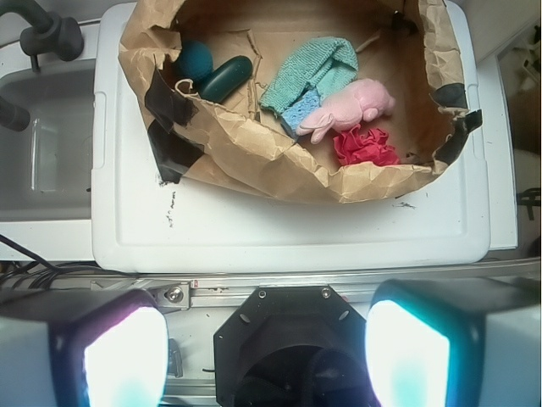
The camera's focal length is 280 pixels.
What's the camera depth reading for the spot at pixel x=279, y=228?
=> 27.8 centimetres
From this vantage point, how far off is the spot at pixel x=387, y=60?
=> 27.7 centimetres
Say whether the ball is located less than 40 centimetres from the camera that shot this.
=> yes
